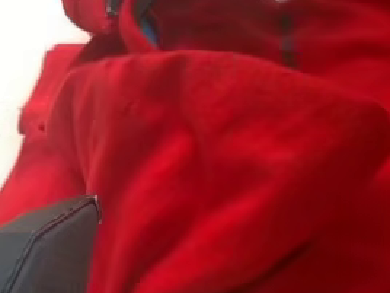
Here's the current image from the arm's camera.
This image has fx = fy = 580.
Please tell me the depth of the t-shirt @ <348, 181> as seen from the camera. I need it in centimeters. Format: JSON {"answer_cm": 12.7}
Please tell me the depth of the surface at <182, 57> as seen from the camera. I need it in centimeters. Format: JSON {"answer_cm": 15.0}
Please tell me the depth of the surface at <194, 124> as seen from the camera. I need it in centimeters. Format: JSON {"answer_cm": 14.5}
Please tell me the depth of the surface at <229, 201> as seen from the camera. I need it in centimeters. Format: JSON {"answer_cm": 13.7}
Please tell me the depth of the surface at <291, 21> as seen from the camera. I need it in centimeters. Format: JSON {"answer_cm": 26.7}
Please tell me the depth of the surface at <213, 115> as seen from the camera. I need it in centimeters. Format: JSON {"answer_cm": 14.2}
